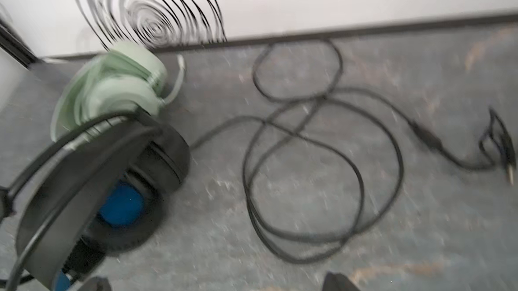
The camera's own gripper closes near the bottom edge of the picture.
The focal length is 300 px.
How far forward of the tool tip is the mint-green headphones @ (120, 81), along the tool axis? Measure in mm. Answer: Approx. 329 mm.
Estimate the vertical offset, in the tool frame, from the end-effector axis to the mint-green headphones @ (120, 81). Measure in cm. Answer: Down by 5.0 cm.
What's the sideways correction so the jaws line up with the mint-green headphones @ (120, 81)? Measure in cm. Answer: Left by 12.7 cm.
